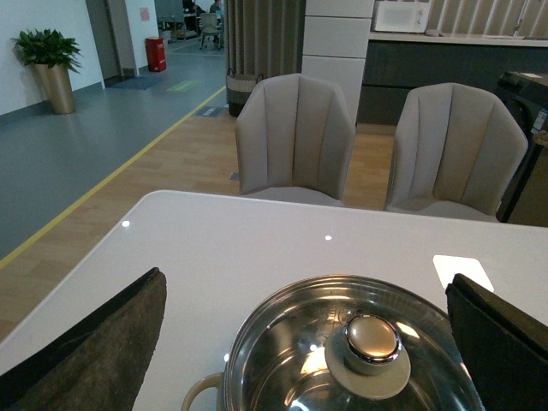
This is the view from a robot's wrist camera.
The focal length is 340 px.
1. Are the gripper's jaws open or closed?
The gripper is open, with its two jaws wide apart.
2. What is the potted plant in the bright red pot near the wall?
The pot by the wall is tan or gold-brown, not bright red, and it holds a leafy green plant.
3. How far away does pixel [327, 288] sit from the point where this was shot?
385 millimetres
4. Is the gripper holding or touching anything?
No, the gripper isn't holding or touching anything.
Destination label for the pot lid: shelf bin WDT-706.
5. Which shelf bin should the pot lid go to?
Bin WDT-706
